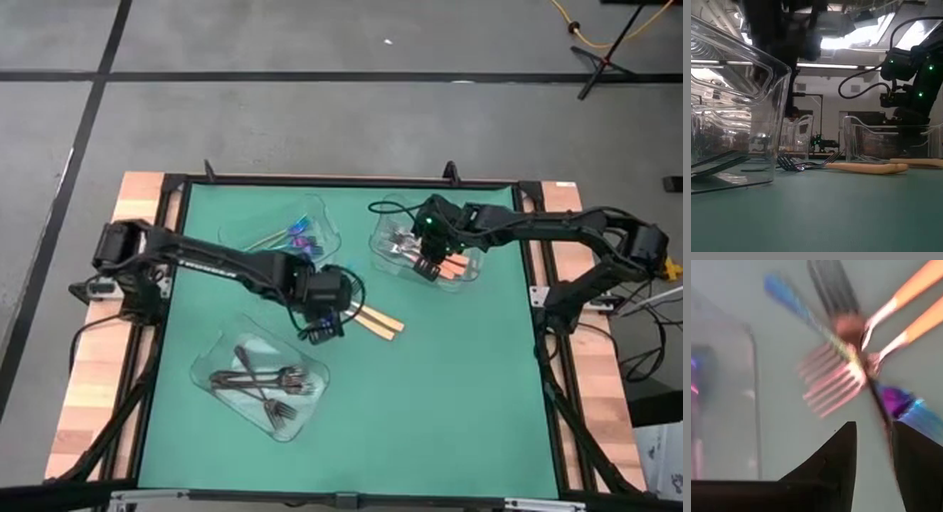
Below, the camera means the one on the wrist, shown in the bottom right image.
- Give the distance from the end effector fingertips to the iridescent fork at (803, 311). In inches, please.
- 5 in
